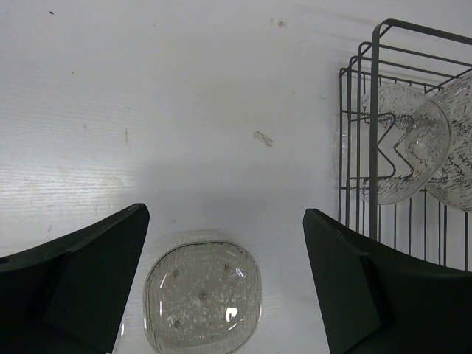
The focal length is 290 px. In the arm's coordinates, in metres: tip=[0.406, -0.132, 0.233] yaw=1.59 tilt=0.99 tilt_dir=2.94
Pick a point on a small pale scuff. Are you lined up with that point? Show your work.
Small pale scuff: at (261, 136)
Spot straight below the gripper: (174, 205)
Error right in the picture ≈ 0.113 m
Error up in the picture ≈ 0.092 m
Picture right, in the arm's axes = (cos(yaw), sin(yaw)) = (cos(1.59), sin(1.59)) = (-0.019, 1.000)
Picture up, in the arm's axes = (-sin(yaw), cos(yaw)) = (-1.000, -0.019)
Move = error right × picture right + error up × picture up = 0.113 × (-0.019, 1.000) + 0.092 × (-1.000, -0.019) = (-0.094, 0.111) m
New position = tip + move = (0.406, -0.132) + (-0.094, 0.111) = (0.312, -0.021) m
Distance to move = √((-0.094)² + 0.111²) = 0.145 m
Lined up (within 0.02 m)? 0.145 ≥ 0.02, so no
